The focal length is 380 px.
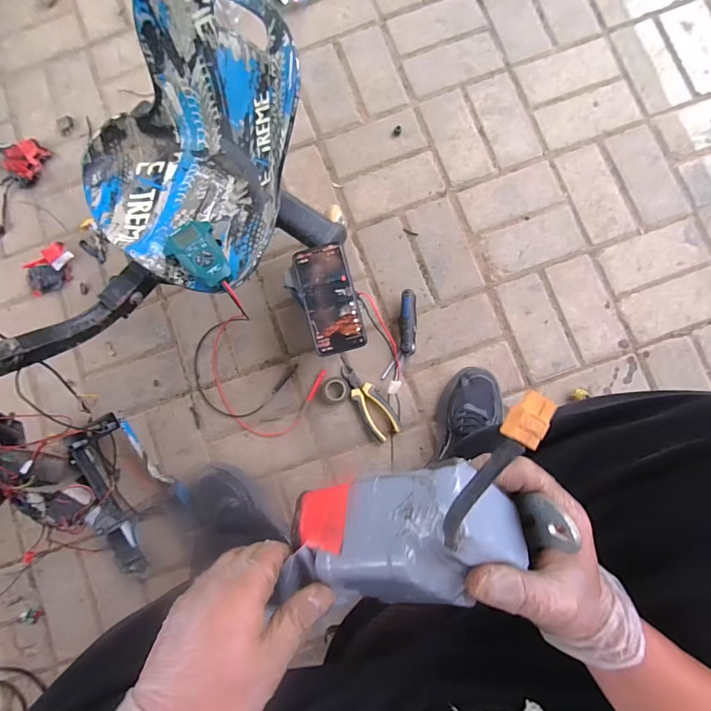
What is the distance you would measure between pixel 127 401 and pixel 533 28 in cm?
108.5

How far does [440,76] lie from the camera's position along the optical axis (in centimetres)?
79.1

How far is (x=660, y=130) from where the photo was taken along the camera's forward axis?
78.4 cm

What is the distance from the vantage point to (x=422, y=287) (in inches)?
29.16

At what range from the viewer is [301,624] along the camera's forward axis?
0.734 ft

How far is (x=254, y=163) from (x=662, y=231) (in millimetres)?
751

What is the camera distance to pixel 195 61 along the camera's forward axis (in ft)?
1.739

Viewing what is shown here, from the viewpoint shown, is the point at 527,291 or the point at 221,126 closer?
the point at 221,126

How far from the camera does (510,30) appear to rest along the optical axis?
31.64 inches

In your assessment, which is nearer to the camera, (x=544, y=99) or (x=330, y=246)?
(x=330, y=246)

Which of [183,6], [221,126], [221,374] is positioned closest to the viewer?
[183,6]

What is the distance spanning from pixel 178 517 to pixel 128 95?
877mm

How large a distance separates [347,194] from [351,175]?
4.2cm

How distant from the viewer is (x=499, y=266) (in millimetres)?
750

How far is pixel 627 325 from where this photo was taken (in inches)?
29.24

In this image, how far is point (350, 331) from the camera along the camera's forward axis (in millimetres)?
574

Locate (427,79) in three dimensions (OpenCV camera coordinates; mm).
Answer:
(138, -549, 788)

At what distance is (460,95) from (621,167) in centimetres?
33.5

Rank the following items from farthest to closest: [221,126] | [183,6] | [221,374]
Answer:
[221,374] > [221,126] > [183,6]

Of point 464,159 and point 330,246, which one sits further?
point 464,159

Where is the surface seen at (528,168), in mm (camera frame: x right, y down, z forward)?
(328, -358, 772)

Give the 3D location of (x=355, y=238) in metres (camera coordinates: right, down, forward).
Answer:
(-0.004, -0.228, 0.753)

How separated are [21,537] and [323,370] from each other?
662 mm
